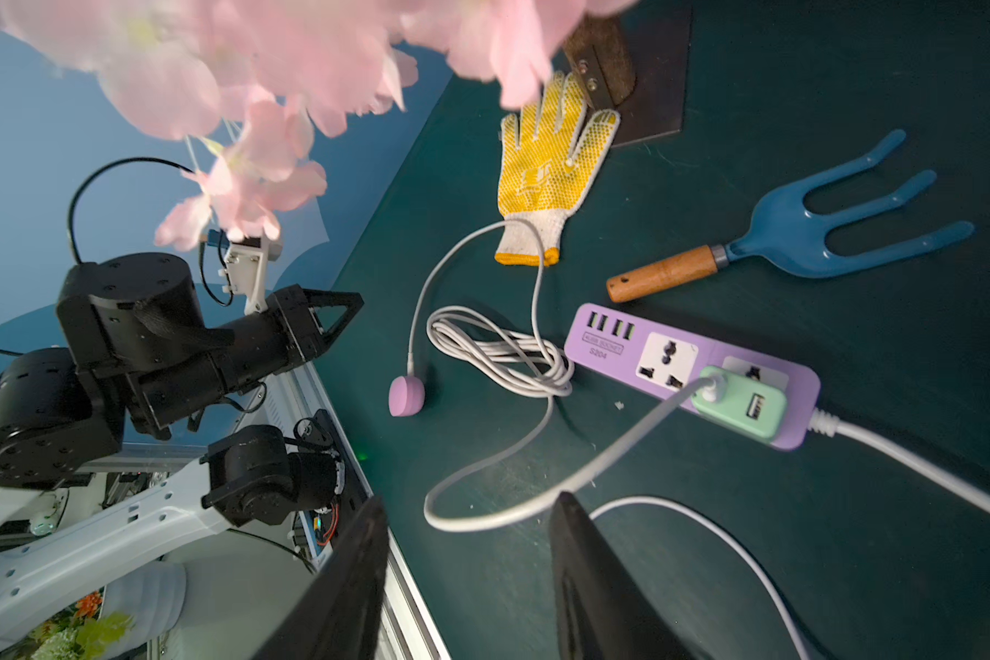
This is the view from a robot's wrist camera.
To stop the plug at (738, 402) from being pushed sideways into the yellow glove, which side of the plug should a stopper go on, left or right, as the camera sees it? left
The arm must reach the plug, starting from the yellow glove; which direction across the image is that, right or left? right
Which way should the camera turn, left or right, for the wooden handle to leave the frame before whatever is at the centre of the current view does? left
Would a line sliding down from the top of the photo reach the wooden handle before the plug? yes
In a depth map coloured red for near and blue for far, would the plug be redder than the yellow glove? yes
